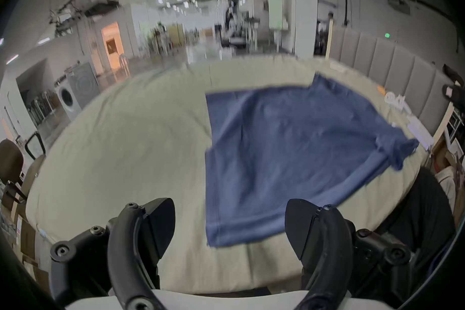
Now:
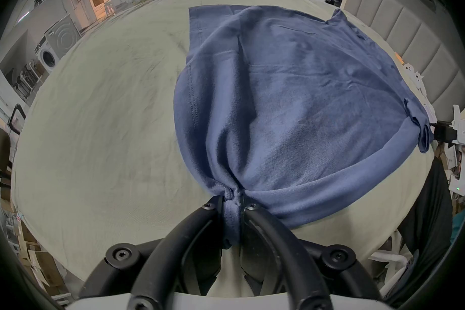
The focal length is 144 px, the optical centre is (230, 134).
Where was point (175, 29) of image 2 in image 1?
[197, 109]
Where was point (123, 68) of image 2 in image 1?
[165, 139]
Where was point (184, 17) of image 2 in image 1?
[201, 96]
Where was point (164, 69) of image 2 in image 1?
[198, 145]
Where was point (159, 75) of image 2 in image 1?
[196, 149]
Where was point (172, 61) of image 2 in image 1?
[203, 139]
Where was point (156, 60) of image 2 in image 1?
[190, 137]
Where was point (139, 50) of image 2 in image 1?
[173, 125]
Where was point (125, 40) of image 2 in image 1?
[157, 112]
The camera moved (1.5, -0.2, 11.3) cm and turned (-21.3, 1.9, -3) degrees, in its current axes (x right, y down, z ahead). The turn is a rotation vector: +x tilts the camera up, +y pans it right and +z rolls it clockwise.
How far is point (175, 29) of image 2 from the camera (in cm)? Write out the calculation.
Match in image 1: (197, 109)
Lens distortion: too large to triangulate
Estimated depth ≈ 23.0 cm
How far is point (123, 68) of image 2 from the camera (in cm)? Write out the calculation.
Match in image 1: (165, 139)
Lens distortion: too large to triangulate
Estimated depth ≈ 17.8 cm
